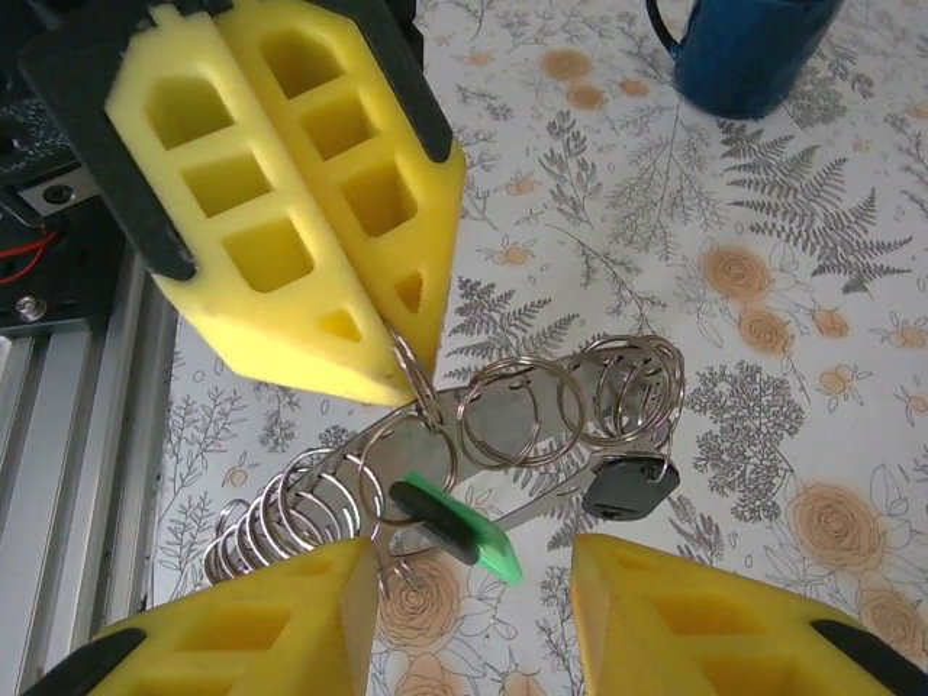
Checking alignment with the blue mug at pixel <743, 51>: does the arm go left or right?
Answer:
Right.
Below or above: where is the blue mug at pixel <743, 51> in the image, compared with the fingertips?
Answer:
Above.
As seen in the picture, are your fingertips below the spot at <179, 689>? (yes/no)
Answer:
No.
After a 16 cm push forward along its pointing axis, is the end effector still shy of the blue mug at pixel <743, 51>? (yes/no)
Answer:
Yes.
